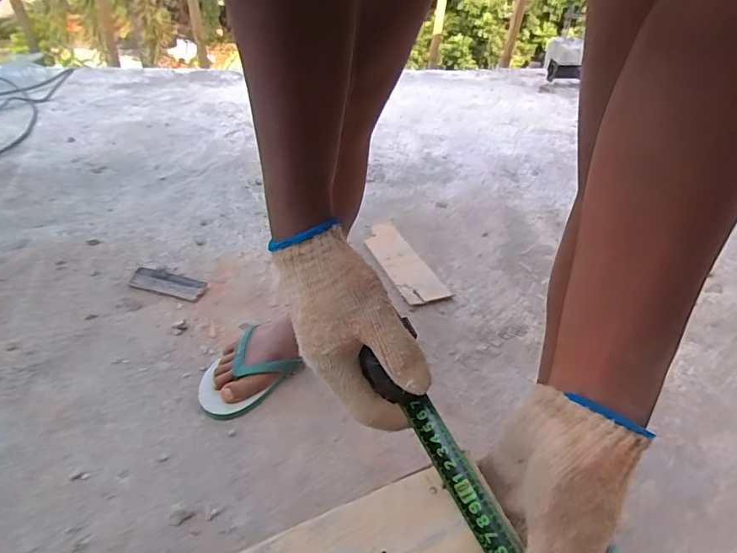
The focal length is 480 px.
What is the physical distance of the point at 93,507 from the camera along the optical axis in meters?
0.594

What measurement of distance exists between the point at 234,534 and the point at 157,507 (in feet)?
0.343

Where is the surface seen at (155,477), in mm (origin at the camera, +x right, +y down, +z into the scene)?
(-285, 268, 627)

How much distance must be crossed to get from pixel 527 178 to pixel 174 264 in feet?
3.255

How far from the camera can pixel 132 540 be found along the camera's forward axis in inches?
22.39

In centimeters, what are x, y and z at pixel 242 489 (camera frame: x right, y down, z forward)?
(-16.9, 28.6, 63.4)

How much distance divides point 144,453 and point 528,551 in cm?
56.2

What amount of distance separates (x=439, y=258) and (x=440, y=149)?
0.608m

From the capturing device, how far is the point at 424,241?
115.1 centimetres

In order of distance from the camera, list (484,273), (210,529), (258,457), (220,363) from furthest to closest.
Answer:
(484,273) > (220,363) > (258,457) > (210,529)

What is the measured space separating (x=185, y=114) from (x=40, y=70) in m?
0.731

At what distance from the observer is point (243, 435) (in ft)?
2.233

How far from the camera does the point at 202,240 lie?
3.528ft

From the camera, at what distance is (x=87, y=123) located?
1.477m

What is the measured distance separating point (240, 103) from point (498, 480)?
5.420 feet

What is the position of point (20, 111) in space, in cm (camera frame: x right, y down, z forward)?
(-114.5, -54.3, 153.0)

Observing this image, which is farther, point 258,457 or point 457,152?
point 457,152

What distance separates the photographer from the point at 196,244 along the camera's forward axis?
105.8 centimetres

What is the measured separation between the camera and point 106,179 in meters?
1.238

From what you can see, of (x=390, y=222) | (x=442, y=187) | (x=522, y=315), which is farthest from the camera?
(x=442, y=187)

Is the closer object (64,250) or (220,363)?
(220,363)

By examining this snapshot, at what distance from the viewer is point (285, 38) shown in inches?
14.10

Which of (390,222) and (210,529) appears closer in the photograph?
(210,529)
